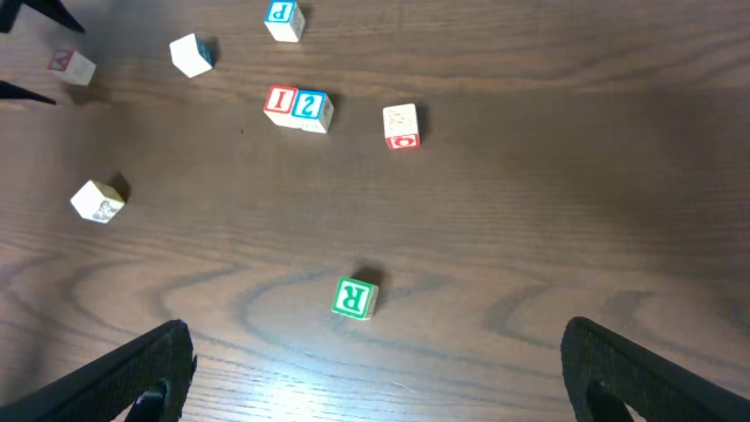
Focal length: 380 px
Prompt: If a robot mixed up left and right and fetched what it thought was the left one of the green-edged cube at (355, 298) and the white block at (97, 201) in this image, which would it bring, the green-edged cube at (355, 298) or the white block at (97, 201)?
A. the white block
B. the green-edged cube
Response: B

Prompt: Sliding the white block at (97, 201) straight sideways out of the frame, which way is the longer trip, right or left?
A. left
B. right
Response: B

